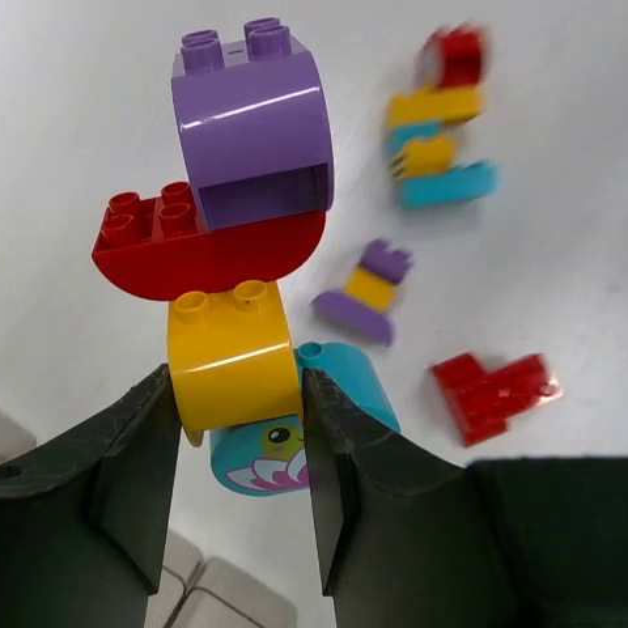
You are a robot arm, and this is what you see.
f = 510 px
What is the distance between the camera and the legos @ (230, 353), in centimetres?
13.1
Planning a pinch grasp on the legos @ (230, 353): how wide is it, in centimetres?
3.2
